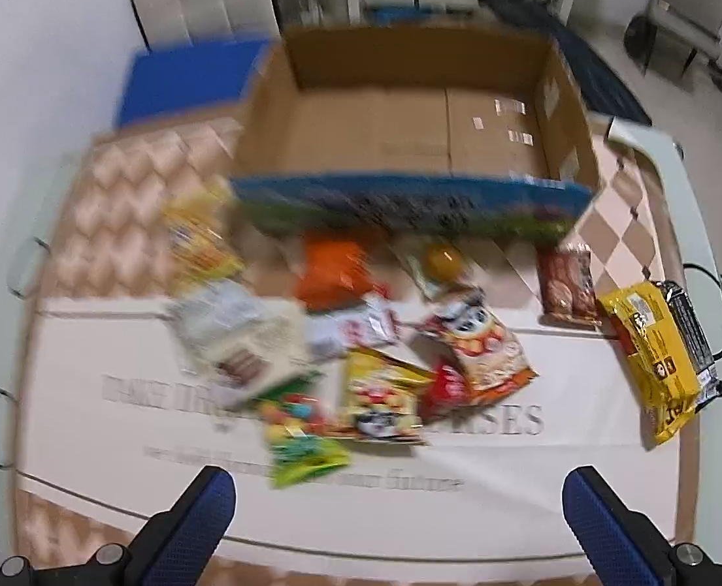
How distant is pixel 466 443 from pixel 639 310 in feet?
0.737

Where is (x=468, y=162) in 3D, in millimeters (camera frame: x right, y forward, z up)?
(121, 438, 155)

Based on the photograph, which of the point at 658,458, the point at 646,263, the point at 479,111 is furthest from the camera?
the point at 479,111

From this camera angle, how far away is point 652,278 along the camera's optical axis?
37.5 centimetres

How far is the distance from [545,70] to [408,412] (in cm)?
44.0

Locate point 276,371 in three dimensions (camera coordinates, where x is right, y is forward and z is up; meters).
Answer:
(-0.075, 0.340, -0.067)

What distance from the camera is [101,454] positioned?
0.362 m

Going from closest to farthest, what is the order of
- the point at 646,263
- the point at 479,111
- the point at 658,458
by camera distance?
1. the point at 658,458
2. the point at 646,263
3. the point at 479,111

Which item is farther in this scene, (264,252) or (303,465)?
(264,252)

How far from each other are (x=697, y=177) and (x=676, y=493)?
169.0 centimetres

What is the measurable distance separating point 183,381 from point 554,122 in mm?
501

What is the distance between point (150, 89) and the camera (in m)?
0.848

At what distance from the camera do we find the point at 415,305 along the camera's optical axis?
386 mm

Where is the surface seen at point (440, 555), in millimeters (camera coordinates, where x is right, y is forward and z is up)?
(68, 298, -233)

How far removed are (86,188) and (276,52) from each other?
0.359 meters

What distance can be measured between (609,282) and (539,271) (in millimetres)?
85

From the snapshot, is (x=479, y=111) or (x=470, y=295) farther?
(x=479, y=111)

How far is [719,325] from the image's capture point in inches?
13.70

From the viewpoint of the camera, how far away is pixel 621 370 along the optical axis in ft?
1.117

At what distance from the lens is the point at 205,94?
0.858 metres

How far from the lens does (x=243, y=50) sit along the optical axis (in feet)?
2.886

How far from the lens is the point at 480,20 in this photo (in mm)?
1719

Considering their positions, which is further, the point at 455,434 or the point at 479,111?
the point at 479,111
